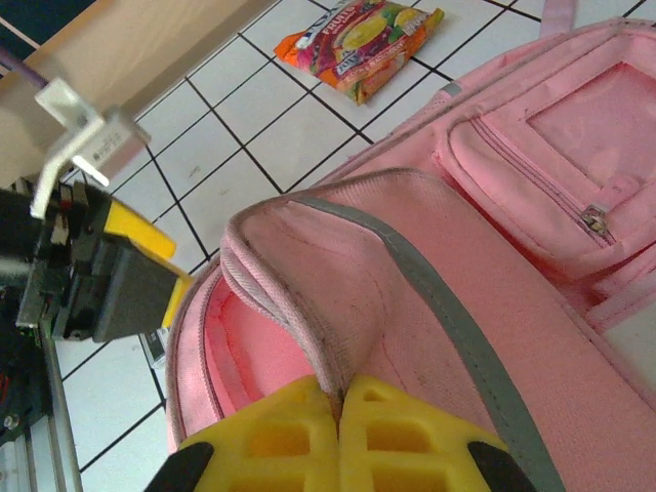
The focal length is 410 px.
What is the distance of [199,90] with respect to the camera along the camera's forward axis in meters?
0.556

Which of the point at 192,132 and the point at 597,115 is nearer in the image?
the point at 597,115

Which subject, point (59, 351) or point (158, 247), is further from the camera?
point (59, 351)

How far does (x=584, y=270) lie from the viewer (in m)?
0.208

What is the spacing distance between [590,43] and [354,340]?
26.5cm

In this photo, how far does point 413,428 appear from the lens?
0.070 m

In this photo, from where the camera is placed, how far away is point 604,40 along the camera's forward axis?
0.810ft

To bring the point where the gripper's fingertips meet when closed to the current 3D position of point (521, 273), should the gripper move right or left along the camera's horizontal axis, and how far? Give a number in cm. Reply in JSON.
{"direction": "right", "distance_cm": 9.1}

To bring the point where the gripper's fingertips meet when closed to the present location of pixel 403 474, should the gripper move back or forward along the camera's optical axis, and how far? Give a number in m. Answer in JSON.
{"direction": "back", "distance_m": 0.035}

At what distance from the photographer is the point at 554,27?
378mm

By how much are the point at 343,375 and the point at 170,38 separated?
68.5cm

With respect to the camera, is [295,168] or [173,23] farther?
[173,23]

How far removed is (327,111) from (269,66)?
137mm

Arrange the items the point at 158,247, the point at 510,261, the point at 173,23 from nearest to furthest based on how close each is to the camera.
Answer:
the point at 510,261 → the point at 158,247 → the point at 173,23

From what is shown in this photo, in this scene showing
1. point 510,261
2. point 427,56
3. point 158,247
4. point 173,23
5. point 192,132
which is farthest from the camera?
point 173,23

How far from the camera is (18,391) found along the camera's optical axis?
41.5 centimetres

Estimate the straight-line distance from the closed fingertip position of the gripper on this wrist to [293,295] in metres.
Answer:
0.026

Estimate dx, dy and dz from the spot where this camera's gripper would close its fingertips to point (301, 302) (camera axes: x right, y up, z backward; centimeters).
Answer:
(-0.8, 2.2, 0.0)

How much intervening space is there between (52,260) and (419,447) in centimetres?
22.0

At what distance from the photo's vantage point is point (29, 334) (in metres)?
0.445

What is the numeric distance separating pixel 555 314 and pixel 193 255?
0.342 meters

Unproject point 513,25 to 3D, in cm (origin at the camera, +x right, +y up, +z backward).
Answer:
(18.4, 22.4, -39.9)

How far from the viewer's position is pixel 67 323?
214 millimetres

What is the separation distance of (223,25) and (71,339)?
568 mm

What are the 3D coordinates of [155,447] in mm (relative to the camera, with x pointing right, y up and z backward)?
(-147, -168, -341)

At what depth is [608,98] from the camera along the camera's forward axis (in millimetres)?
241

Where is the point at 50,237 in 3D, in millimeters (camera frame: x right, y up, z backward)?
(-150, 7, -217)
